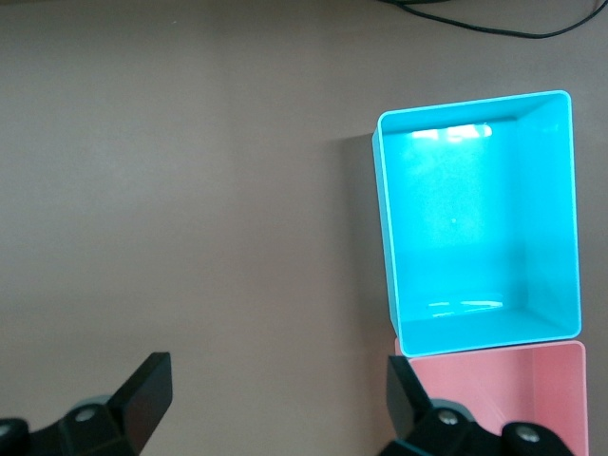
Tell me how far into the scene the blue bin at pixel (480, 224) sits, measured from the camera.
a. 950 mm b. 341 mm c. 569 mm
c
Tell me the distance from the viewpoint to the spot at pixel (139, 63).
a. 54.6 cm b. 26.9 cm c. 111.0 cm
a
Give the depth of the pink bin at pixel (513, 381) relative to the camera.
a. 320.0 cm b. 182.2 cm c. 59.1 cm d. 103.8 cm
c
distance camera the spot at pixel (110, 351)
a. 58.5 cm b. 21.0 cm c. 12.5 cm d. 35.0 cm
a
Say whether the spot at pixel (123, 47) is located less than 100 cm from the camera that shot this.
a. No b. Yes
b
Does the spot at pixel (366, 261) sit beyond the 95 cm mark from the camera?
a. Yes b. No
b
